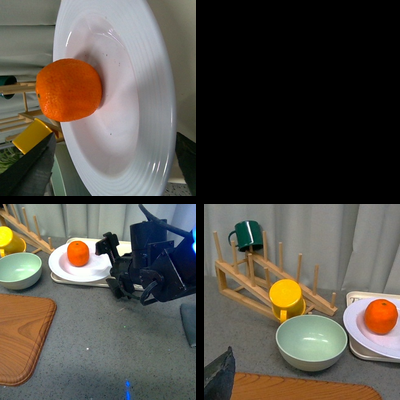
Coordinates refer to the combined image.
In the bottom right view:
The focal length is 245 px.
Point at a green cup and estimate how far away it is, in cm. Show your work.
Pixel: (248, 233)
Opposite edges: (244, 221), (246, 250)
Size in pixels = √((246 - 244)² + (250 - 221)²) = 29 px
Real size ≈ 8.0 cm
Depth = focal length · real size / size in pixels = 245 · 8.0 / 29 = 67.6 cm
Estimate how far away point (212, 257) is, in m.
0.765
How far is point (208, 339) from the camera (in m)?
0.537
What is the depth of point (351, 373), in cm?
47.6
